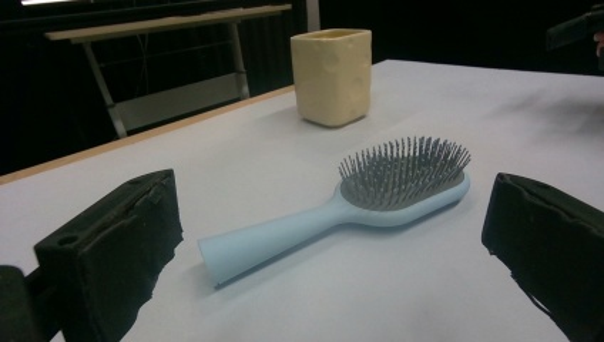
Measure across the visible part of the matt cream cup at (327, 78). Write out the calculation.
True size ≈ 10.1 cm
Opposite edges: (294, 78), (371, 78)
Size in pixels = 371 − 294 = 77 px
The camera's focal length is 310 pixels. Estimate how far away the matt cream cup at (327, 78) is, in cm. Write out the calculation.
Distance from the camera = focal length × true size ÷ size in pixels = 310 × 10.1 ÷ 77 = 40.7 cm
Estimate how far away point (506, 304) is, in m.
0.17
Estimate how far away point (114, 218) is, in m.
0.06
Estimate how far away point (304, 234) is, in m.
0.22
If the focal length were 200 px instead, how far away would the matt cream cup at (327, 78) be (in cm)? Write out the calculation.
Distance from the camera = focal length × true size ÷ size in pixels = 200 × 10.1 ÷ 77 = 26.2 cm
